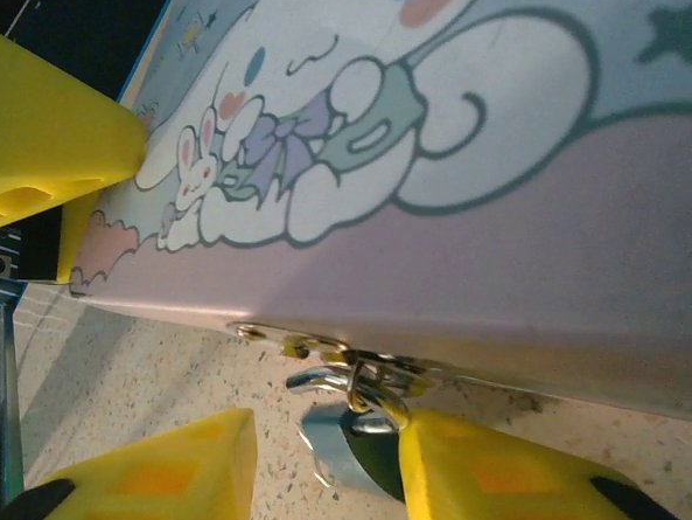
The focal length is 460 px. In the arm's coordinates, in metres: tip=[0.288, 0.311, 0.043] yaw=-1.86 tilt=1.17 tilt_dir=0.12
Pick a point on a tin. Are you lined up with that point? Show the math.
Tin: pixel (470, 210)
Where the gripper would land, going straight down: (350, 436)
Error right in the picture ≈ 0.055 m
Error up in the picture ≈ 0.003 m
Picture right, in the arm's axes = (cos(yaw), sin(yaw)) = (cos(-1.86), sin(-1.86)) = (-0.285, -0.958)
Picture up, in the arm's axes = (-sin(yaw), cos(yaw)) = (0.958, -0.285)
Move = error right × picture right + error up × picture up = 0.055 × (-0.285, -0.958) + 0.003 × (0.958, -0.285) = (-0.013, -0.054) m
New position = tip + move = (0.288, 0.311) + (-0.013, -0.054) = (0.275, 0.257) m
Distance to move = √((-0.013)² + (-0.054)²) = 0.056 m
Lined up (within 0.02 m)? 0.056 ≥ 0.02, so no
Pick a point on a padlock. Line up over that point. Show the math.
Padlock: pixel (341, 453)
Where the gripper would land, going straight down: (350, 436)
Error right in the picture ≈ -0.006 m
Error up in the picture ≈ -0.003 m
Picture right, in the arm's axes = (cos(yaw), sin(yaw)) = (cos(-1.86), sin(-1.86)) = (-0.285, -0.958)
Picture up, in the arm's axes = (-sin(yaw), cos(yaw)) = (0.958, -0.285)
Move = error right × picture right + error up × picture up = -0.006 × (-0.285, -0.958) + (-0.003) × (0.958, -0.285) = (-0.001, 0.007) m
New position = tip + move = (0.288, 0.311) + (-0.001, 0.007) = (0.287, 0.318) m
Distance to move = √((-0.001)² + 0.007²) = 0.007 m
Lined up before moving (within 0.02 m)? 0.007 < 0.02, so yes
